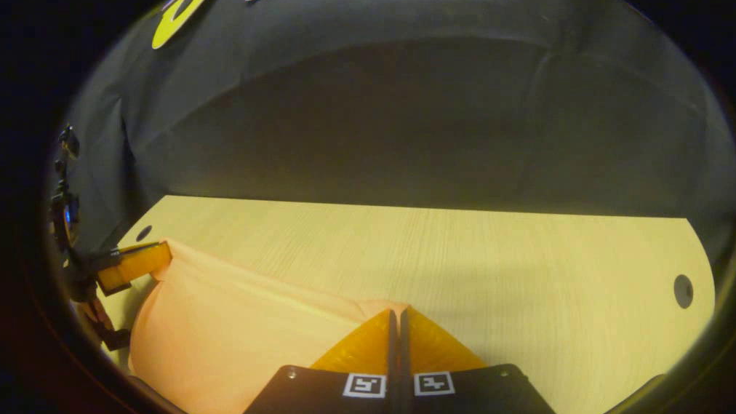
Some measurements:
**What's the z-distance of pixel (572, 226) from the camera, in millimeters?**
Pixel (572, 226) sits about 169 mm away.

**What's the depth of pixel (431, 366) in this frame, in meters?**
Roughly 0.073 m.

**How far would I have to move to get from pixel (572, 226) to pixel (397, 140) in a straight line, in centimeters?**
They're about 20.8 cm apart.

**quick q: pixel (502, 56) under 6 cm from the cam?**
No

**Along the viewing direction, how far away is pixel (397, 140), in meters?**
It's roughly 0.213 m from the lens.

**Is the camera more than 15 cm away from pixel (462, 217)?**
Yes

